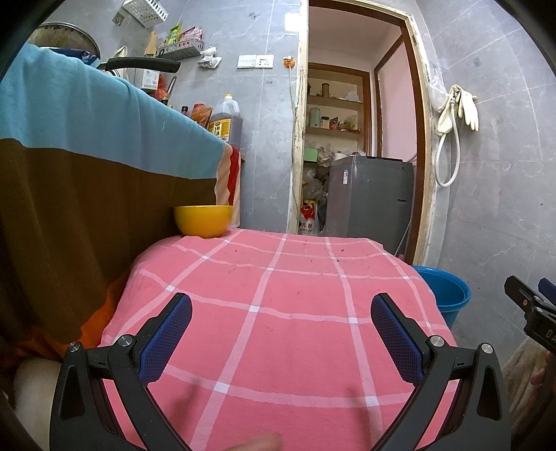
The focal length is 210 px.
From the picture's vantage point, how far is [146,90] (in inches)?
25.84

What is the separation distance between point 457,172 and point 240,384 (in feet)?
3.917

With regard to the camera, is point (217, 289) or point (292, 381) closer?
point (292, 381)

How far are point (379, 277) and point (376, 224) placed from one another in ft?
3.653

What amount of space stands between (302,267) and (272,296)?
10.6 cm

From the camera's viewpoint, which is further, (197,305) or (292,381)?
(197,305)

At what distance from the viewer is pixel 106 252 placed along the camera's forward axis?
203mm

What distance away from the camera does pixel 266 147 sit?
0.857 metres

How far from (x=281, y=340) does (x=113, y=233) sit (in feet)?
0.787

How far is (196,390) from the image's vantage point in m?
0.109

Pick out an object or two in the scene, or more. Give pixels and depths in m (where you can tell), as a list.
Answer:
- yellow bowl [203, 221]: 0.403 m
- desk [295, 312]: 0.210 m
- draped blue-and-brown cloth [87, 156]

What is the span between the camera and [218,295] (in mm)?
227

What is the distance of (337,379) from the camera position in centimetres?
12.6

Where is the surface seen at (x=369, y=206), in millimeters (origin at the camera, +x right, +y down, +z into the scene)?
(567, -170, 1255)

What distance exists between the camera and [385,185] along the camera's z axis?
1229 mm

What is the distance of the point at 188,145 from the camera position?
1.159 feet

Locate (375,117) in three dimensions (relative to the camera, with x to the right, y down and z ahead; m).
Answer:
(0.990, -1.207, 1.804)

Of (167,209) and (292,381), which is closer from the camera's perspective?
(292,381)
